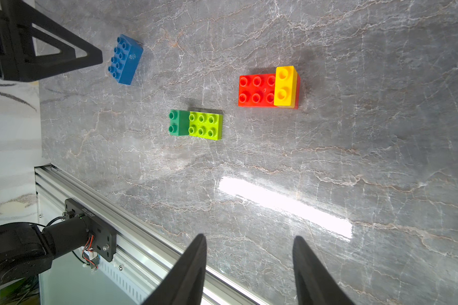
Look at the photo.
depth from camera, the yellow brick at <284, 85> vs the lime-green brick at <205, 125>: closer
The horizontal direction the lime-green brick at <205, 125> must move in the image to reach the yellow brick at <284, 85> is right.
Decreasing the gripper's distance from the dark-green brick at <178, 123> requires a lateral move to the left.
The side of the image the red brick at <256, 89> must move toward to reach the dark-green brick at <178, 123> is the left.
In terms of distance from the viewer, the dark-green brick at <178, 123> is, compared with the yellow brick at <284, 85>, farther.
